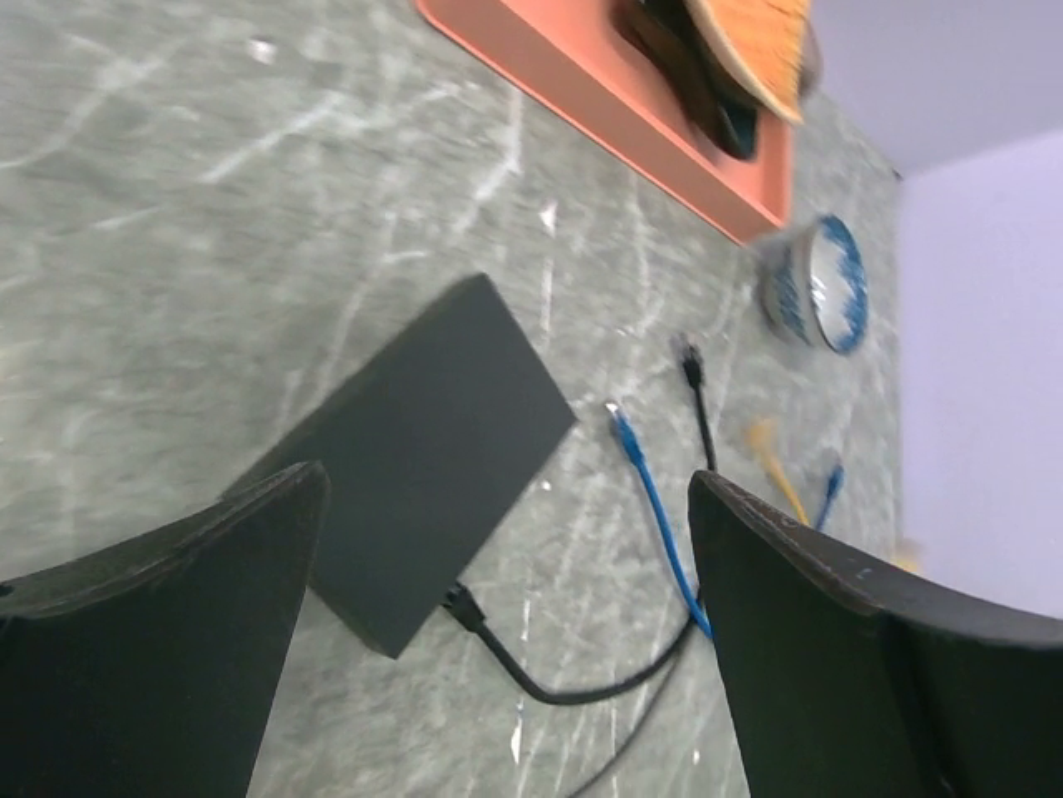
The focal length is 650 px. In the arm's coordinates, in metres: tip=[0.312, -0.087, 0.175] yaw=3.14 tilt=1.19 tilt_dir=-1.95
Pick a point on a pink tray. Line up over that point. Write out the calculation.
Pink tray: pixel (558, 49)
Where the gripper would land: (249, 488)
Offset right in the image ~ 0.131 m
Offset up in the image ~ 0.243 m
Image right, in the arm's axes = (cos(yaw), sin(yaw)) = (cos(3.14), sin(3.14)) = (-1.000, 0.002)
Image up, in the arm's axes = (-sin(yaw), cos(yaw)) = (-0.002, -1.000)
Move = offset right * image right + offset up * image up = 0.131 * (-1.000, 0.002) + 0.243 * (-0.002, -1.000) = (-0.131, -0.243) m
Goal = tip + move = (0.312, -0.087) + (-0.131, -0.243) = (0.181, -0.330) m
Length of the move = sqrt((-0.131)**2 + (-0.243)**2) = 0.276 m
Lined up before moving (within 0.02 m)? 0.276 >= 0.02, so no
